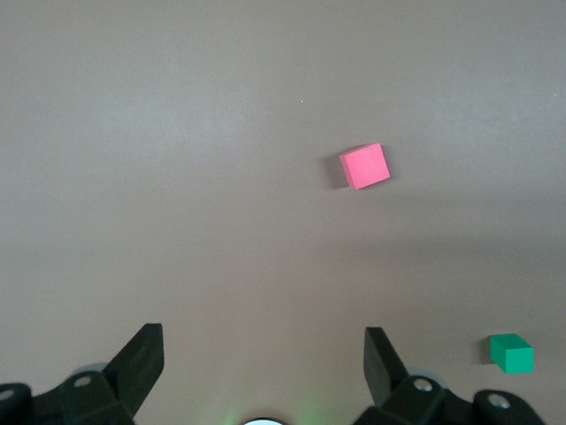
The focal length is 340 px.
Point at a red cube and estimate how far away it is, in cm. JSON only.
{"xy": [364, 165], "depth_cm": 55.8}
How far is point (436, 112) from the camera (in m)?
0.594
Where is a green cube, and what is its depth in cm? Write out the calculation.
Pixel: (512, 353)
Opposite edges: (511, 333), (511, 374)
Apparent size = 374 - 333 = 41 px
True size: about 7.4 cm
Distance from the camera = focal length * true size / apparent size = 340 * 7.4 / 41 = 61.4 cm
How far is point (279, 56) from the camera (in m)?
0.582
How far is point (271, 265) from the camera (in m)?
0.650
